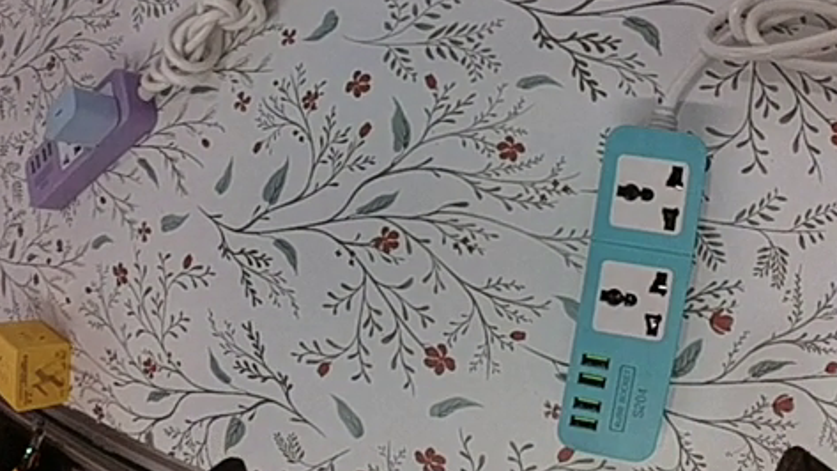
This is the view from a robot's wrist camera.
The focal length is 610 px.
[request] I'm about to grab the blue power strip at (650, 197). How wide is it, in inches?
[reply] Around 1.9 in.
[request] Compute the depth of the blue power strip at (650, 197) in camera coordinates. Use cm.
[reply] Around 27.4 cm.
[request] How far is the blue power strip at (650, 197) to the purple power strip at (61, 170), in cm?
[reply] Around 44.5 cm.
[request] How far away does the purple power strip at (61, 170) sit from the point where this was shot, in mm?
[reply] Around 398 mm.
